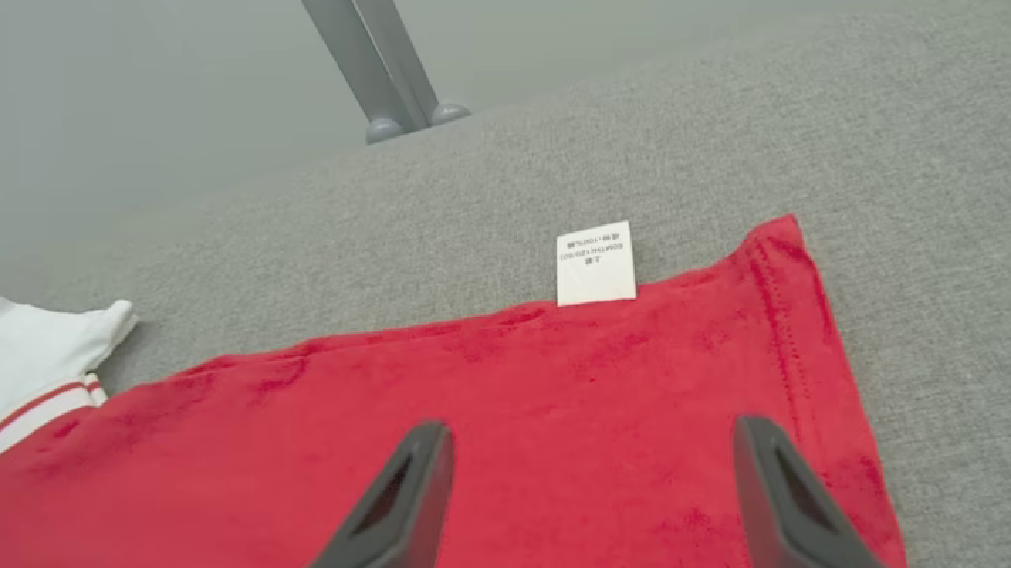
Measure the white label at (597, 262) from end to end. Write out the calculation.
Physical size ≈ 2.6 cm
Endpoints: (556, 267), (632, 259)
Apparent size = √((632 - 556)² + (267 - 259)²) = 76 px
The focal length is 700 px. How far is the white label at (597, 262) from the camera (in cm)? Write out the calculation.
Distance = focal length · physical size / apparent size = 700 · 2.6 / 76 = 23.9 cm
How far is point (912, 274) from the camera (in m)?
0.215
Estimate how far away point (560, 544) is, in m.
0.186
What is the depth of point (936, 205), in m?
0.231
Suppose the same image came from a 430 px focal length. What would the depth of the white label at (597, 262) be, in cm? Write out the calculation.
Distance = focal length · physical size / apparent size = 430 · 2.6 / 76 = 14.7 cm
